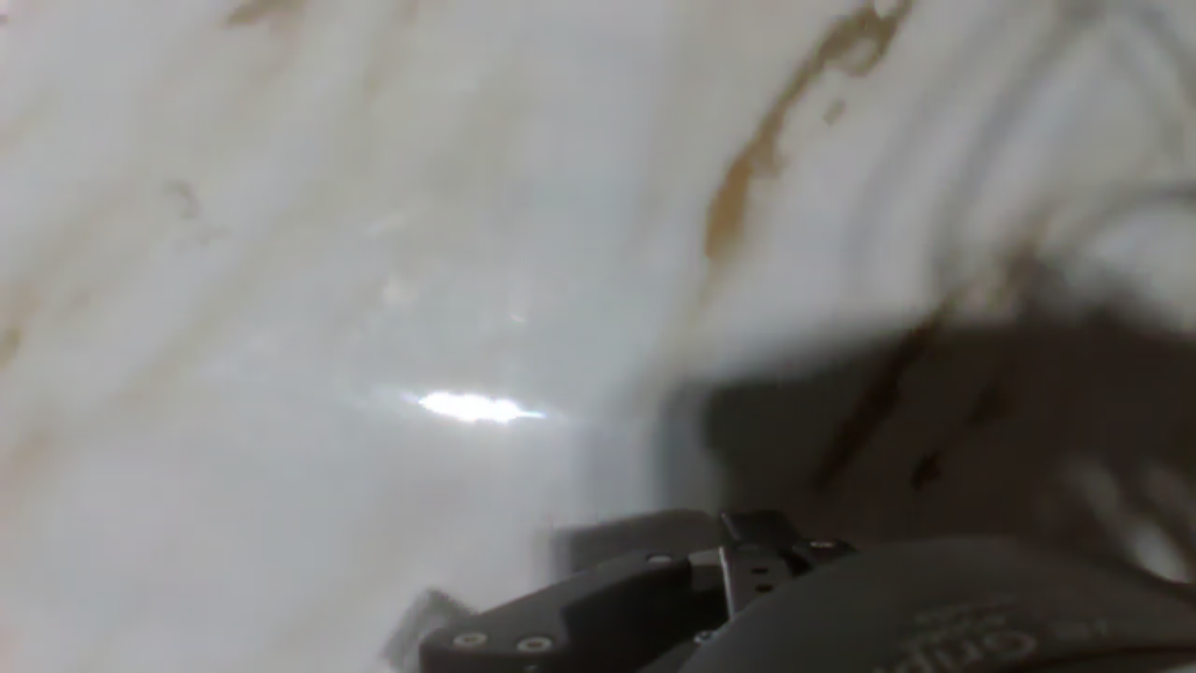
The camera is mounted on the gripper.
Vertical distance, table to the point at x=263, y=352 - 0.0 inches
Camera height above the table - 10.7 inches
